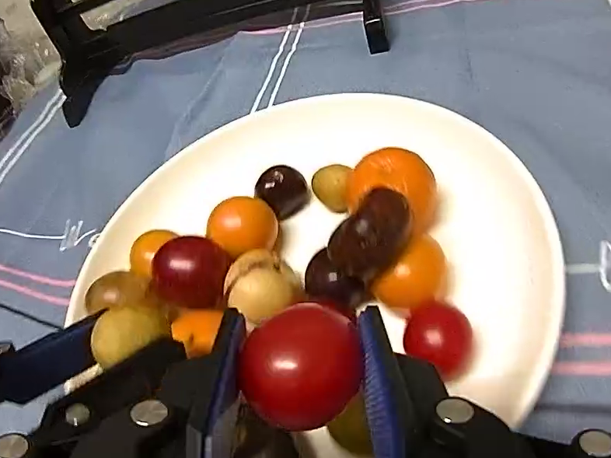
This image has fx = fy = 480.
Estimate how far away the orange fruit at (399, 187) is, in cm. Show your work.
Real span ≈ 4.4 cm
Opposite edges: (350, 172), (435, 198)
Apparent span = sqrt((435 - 350)^2 + (198 - 172)^2) = 89 px
Distance from the camera = focal length * real span / apparent span = 480 * 4.4 / 89 = 23.7 cm
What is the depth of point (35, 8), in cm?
43.4
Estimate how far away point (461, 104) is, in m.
0.30
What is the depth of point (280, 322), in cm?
11.0
